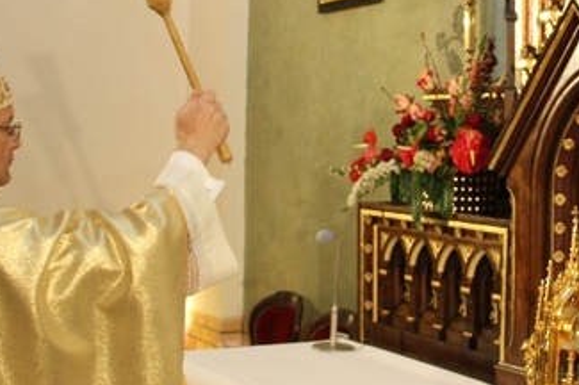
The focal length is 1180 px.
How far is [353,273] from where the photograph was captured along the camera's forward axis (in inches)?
223

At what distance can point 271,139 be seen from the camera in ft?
21.3

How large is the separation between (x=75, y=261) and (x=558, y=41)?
4.17 feet

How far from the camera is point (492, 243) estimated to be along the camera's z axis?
3.35 m

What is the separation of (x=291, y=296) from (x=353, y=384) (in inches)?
103

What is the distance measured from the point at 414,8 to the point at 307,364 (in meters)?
2.15

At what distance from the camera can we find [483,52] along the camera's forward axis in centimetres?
383

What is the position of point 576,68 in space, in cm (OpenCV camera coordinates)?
(70, -30, 284)

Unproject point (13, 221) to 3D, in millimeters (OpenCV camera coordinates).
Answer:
(-561, 58, 2494)

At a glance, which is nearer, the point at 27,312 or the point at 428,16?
the point at 27,312

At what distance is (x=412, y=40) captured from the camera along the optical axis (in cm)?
523

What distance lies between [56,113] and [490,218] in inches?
172

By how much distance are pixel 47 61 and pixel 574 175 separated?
15.9 ft

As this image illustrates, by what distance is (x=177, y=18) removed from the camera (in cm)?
748

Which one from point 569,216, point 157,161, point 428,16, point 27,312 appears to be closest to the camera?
point 27,312

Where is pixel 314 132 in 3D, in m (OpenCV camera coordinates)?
(0.13, -0.31, 6.06)

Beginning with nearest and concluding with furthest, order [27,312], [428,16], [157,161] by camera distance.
[27,312]
[428,16]
[157,161]

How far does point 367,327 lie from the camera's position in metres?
4.02

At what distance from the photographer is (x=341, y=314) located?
5.52 meters

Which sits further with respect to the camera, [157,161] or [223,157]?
[157,161]

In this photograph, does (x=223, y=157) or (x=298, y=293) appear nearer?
(x=223, y=157)

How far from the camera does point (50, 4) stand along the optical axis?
7.18 m

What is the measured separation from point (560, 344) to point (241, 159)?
4535 millimetres
